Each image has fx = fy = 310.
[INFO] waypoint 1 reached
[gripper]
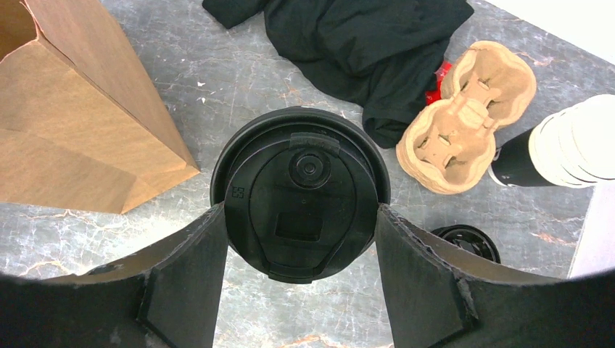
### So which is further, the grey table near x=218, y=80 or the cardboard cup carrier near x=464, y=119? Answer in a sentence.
The more distant is the grey table.

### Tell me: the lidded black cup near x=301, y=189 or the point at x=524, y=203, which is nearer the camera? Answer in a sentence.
The nearer one is the lidded black cup near x=301, y=189.

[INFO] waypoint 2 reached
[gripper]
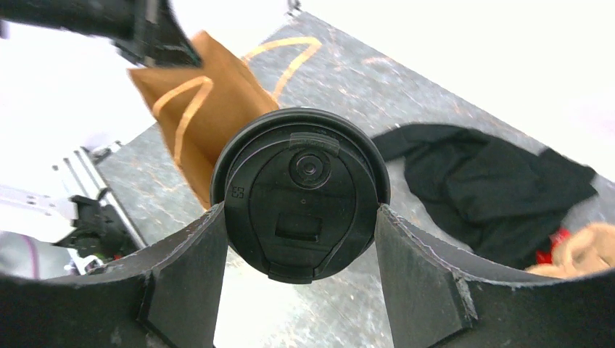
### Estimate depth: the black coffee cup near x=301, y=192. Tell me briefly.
Roughly 14.1cm.

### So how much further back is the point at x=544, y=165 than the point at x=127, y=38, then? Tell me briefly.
21.5cm.

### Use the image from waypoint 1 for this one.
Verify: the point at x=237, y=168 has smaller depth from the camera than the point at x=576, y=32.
Yes

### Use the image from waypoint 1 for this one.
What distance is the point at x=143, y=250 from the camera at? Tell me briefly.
Roughly 9.0cm.

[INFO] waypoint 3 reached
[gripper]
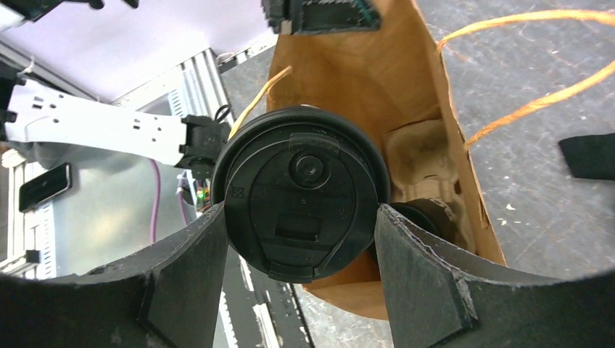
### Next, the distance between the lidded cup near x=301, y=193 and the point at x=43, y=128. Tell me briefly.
Straight line: 39.1cm.

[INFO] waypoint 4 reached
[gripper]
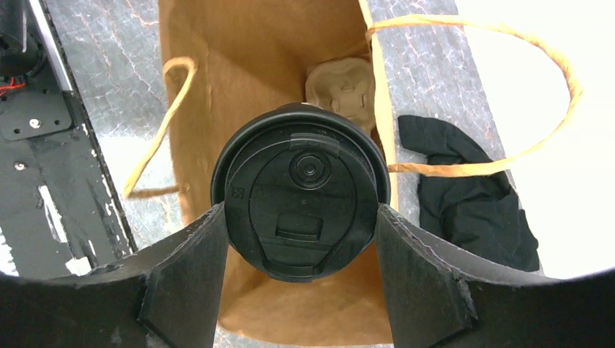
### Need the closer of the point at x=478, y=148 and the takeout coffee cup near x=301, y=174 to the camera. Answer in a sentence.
It looks like the takeout coffee cup near x=301, y=174 is nearer.

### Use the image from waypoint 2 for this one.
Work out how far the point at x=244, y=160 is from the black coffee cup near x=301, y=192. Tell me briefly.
Just about 2.9cm.

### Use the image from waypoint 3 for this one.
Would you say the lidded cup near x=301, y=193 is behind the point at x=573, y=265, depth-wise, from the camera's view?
No

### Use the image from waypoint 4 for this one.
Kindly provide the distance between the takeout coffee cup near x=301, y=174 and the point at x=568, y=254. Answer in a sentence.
My estimate is 76.5cm.

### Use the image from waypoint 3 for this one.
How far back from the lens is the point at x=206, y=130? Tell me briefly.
Depth: 48.9cm.

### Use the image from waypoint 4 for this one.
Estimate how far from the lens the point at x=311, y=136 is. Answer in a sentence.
That's 13.2cm.

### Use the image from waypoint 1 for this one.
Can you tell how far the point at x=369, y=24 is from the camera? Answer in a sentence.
The point at x=369, y=24 sits about 40.5cm away.

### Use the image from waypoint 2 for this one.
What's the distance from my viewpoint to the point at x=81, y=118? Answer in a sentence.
It's 74.9cm away.

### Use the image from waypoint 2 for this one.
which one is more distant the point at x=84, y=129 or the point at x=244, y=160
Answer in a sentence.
The more distant is the point at x=84, y=129.

